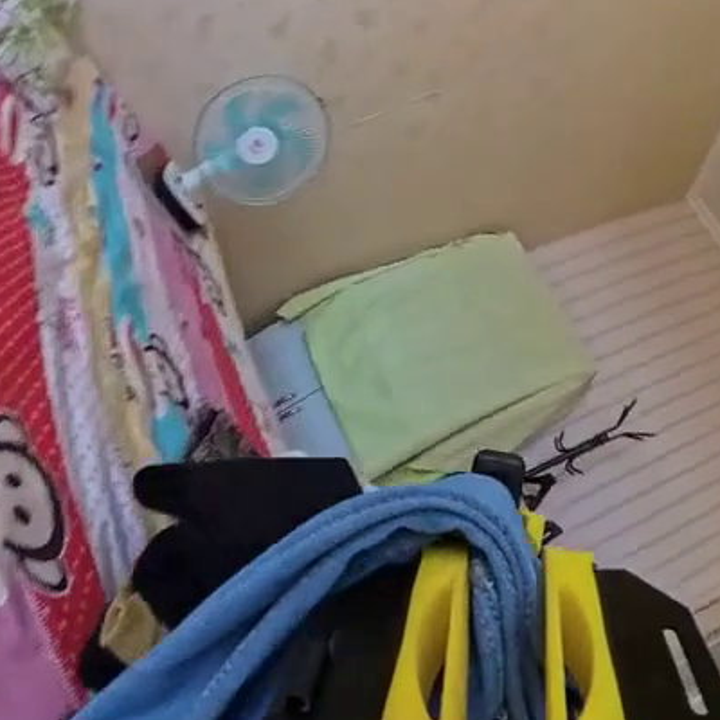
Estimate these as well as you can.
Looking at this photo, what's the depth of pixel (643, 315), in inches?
Pixel (643, 315) lies at roughly 93.1 inches from the camera.
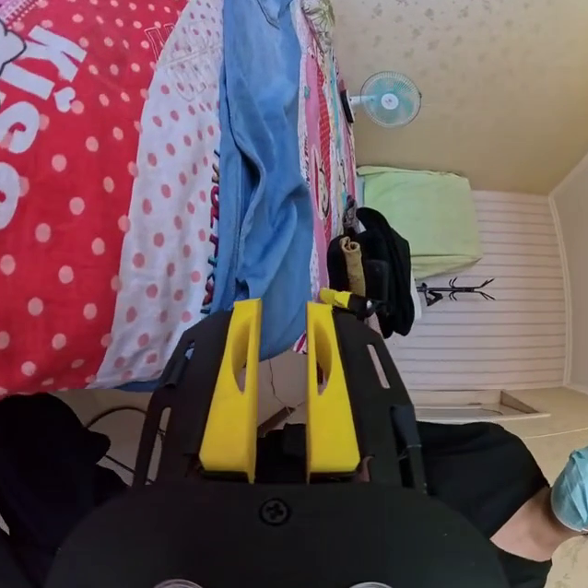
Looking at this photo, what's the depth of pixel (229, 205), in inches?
Pixel (229, 205) lies at roughly 9.1 inches from the camera.
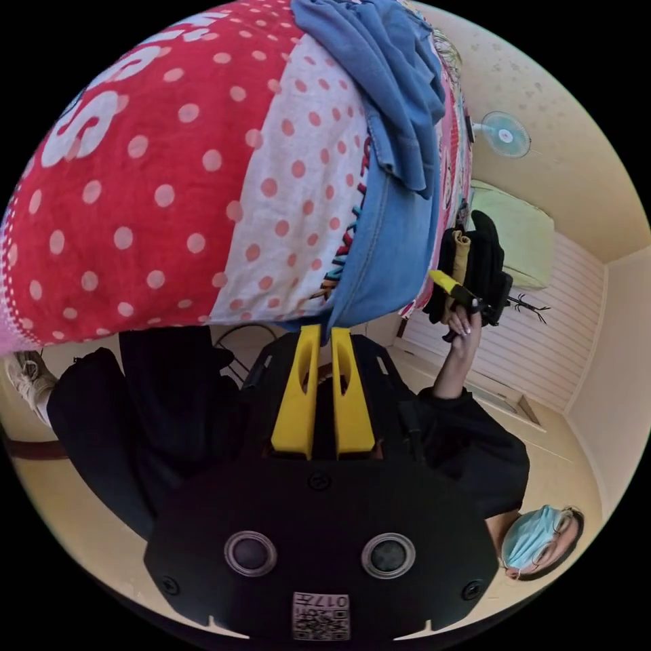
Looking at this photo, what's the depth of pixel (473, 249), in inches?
Pixel (473, 249) lies at roughly 19.5 inches from the camera.
